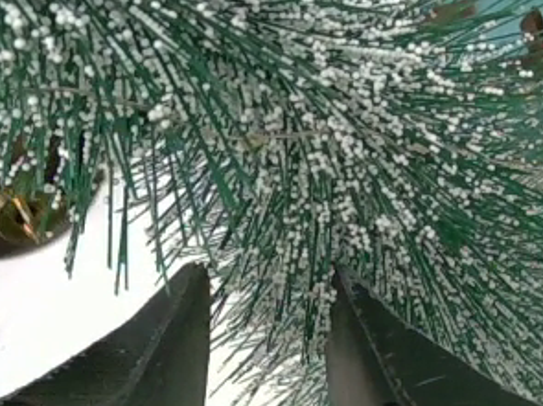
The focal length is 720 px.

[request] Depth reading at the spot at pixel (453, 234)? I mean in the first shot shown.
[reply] Somewhere near 15.2 cm.
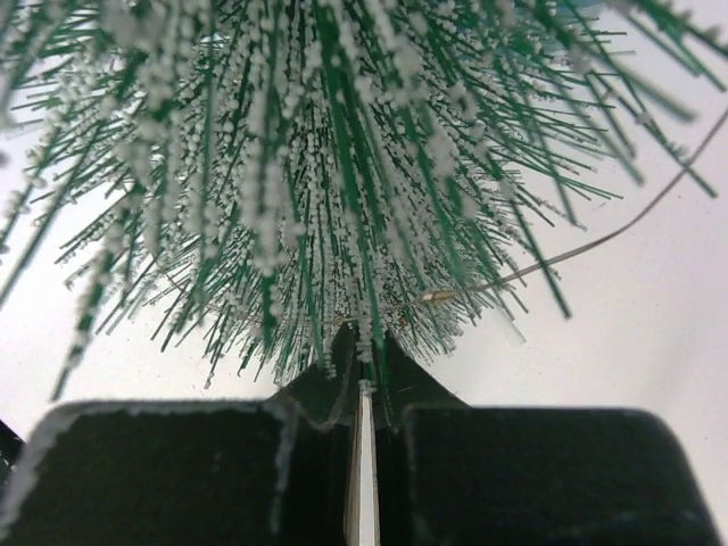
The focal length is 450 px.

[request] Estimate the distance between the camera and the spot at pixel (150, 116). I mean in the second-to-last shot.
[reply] Its depth is about 11.2 cm.
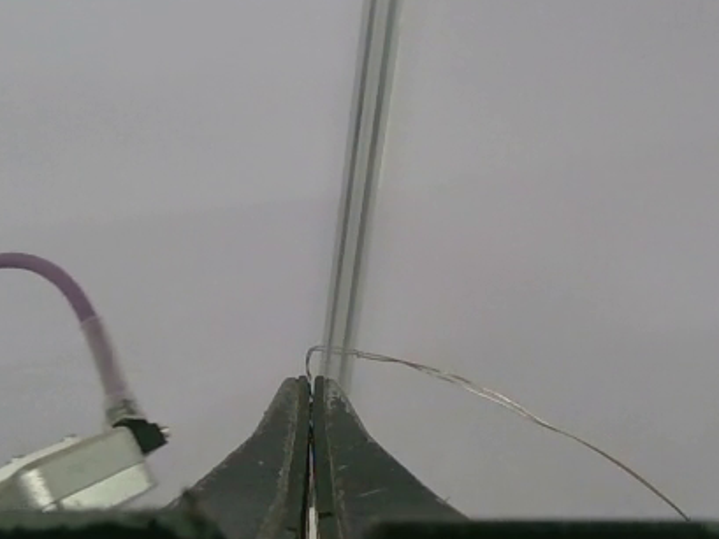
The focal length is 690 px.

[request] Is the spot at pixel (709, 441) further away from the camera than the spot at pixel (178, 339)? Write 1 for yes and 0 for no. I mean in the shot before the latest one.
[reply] 0
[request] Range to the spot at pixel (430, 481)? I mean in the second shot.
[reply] Around 3.1 cm.
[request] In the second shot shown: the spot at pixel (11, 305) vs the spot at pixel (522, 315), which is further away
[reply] It's the spot at pixel (11, 305).
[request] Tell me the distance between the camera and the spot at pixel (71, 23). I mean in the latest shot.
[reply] The spot at pixel (71, 23) sits about 57.1 cm away.
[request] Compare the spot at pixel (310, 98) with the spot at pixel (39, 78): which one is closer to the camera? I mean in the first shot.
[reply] The spot at pixel (39, 78).
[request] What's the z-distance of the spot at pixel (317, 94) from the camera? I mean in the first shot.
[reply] That's 12.4 cm.
